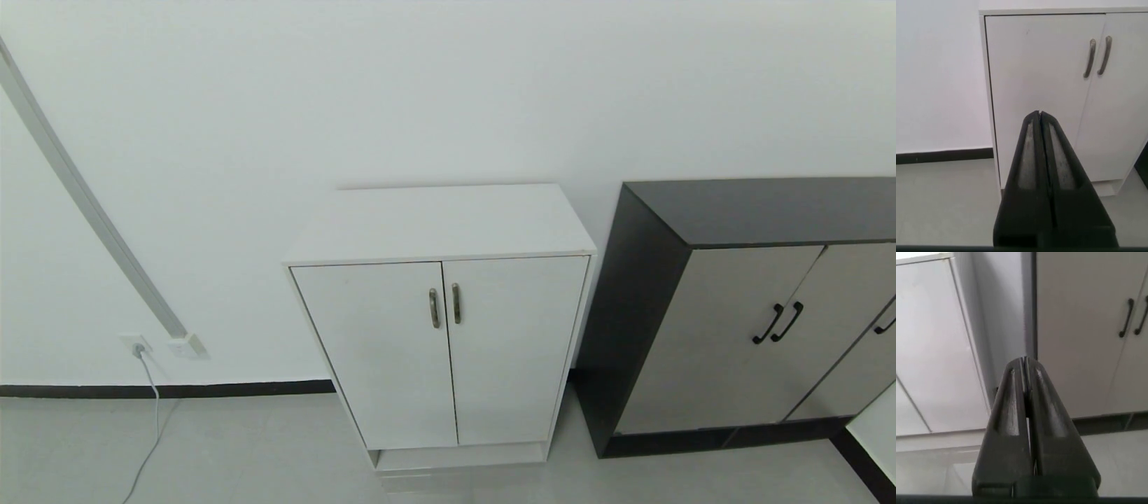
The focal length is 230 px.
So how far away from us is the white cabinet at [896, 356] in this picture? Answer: 0.756 metres
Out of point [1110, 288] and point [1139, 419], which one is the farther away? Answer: Point [1139, 419]
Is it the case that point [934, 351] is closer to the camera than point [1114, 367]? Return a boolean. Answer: True
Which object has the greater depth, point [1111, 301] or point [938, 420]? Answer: Point [938, 420]
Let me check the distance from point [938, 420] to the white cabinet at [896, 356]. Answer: 0.409 metres
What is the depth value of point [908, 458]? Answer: 1.041 metres
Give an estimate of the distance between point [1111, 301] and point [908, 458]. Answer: 1.048 metres
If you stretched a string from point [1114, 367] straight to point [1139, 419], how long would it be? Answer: 0.409 metres
